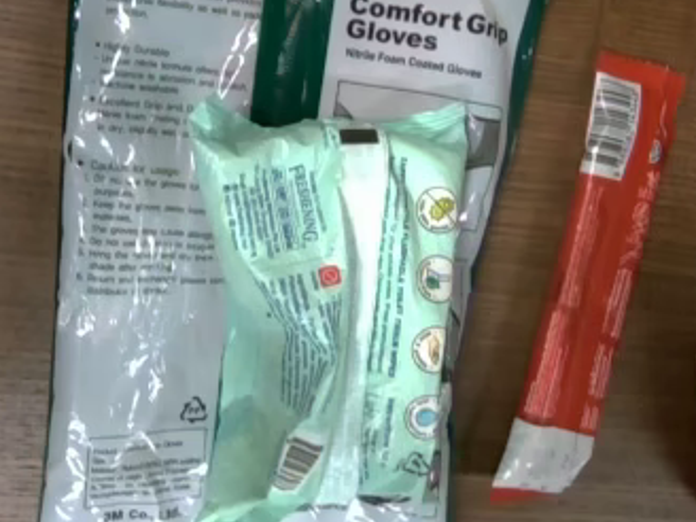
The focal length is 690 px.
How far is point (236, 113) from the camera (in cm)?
18.7
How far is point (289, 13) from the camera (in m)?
0.20
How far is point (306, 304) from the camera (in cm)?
17.5
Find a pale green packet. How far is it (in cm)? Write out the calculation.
Pixel: (334, 192)
Endpoints: (328, 119), (328, 503)
Apparent size = 503 − 119 = 384 px
Real size ≈ 10.9 cm
Depth = focal length × real size / apparent size = 690 × 10.9 / 384 = 19.6 cm
